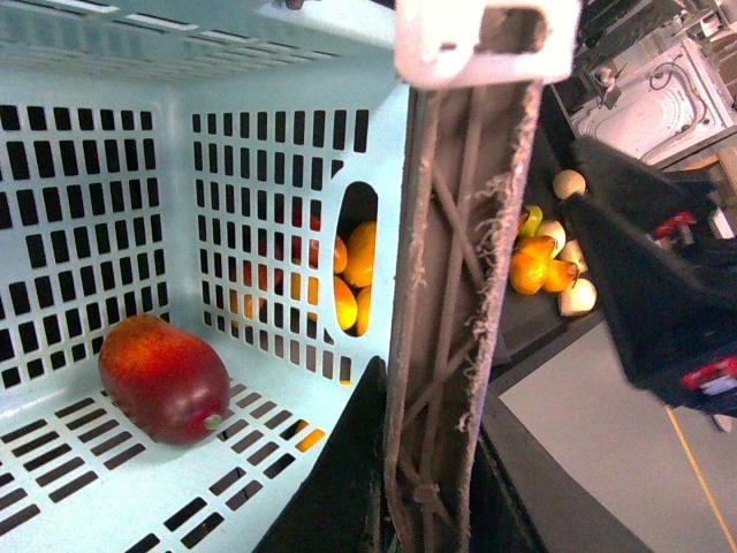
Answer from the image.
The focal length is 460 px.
The depth at the point at (293,355) is 13.0 in.
The point at (73,108) and the point at (159,431) sit about 7.8 in from each other.
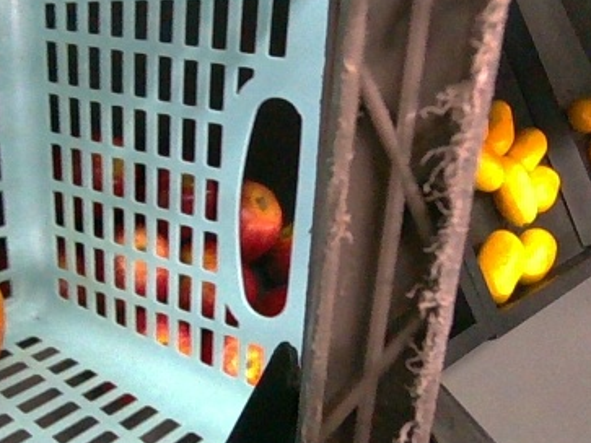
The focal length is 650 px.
The depth at the point at (352,129) is 2.4 in.
The point at (354,437) and the point at (210,320) sit about 9.9 in from each other.
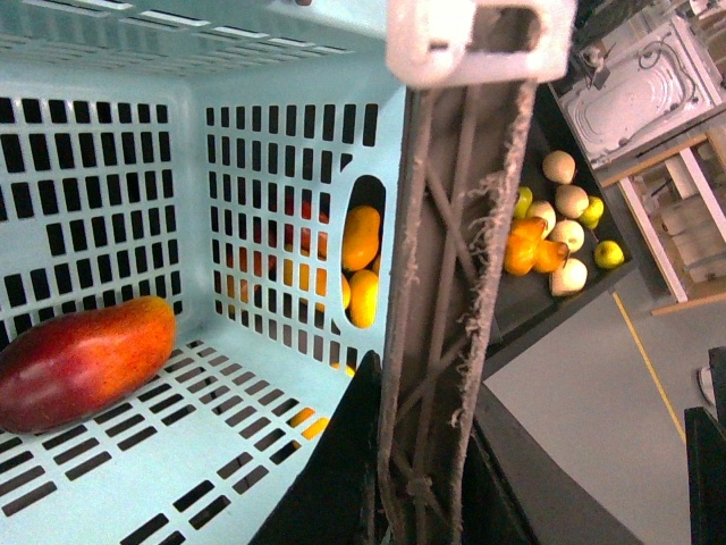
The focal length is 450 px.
The depth at the point at (404,288) is 2.5 in.
The point at (169,384) and the point at (508,179) sit about 12.2 in from each other.
